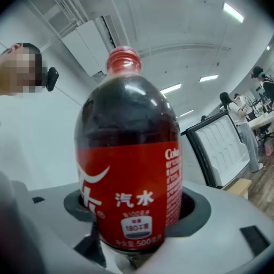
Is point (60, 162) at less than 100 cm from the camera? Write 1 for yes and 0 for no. 1
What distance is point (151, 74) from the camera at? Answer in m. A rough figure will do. 2.43 m.
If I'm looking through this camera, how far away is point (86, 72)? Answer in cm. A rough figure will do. 135 cm.
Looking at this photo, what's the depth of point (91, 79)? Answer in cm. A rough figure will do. 153 cm.
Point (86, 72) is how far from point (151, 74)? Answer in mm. 2135 mm.
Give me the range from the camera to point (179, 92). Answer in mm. 3821 mm.
